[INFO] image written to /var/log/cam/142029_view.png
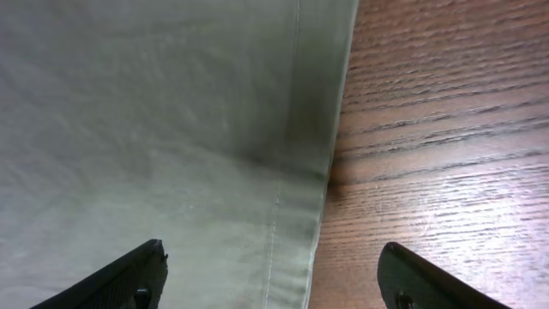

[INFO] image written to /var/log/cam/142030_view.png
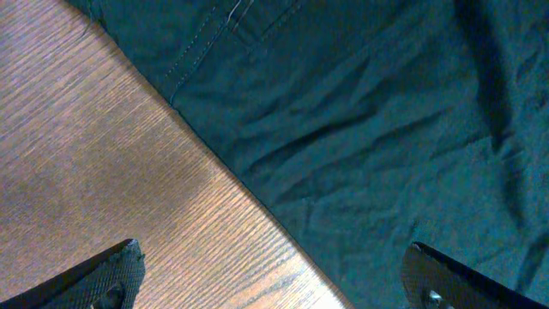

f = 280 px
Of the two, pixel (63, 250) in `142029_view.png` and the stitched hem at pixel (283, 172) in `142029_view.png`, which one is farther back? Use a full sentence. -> Depth comparison of pixel (63, 250) in `142029_view.png` and the stitched hem at pixel (283, 172) in `142029_view.png`: the farther is pixel (63, 250) in `142029_view.png`.
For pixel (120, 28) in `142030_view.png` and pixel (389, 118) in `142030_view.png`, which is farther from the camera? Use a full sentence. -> Looking at pixel (120, 28) in `142030_view.png` and pixel (389, 118) in `142030_view.png`, the one further back is pixel (389, 118) in `142030_view.png`.
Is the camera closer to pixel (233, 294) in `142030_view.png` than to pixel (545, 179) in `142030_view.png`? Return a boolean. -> True
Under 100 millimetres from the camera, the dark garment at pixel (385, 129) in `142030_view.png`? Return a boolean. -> False
